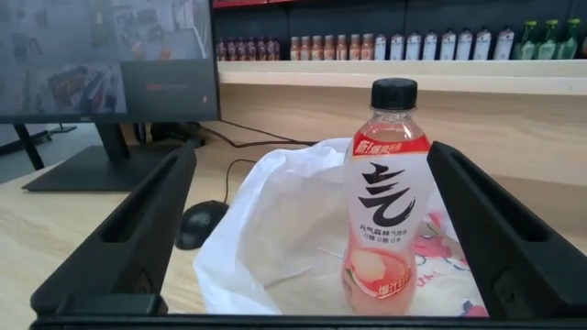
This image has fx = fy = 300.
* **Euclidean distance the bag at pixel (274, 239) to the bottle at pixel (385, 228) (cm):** 15
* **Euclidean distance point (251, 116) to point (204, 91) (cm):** 15
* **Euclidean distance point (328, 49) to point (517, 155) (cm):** 147
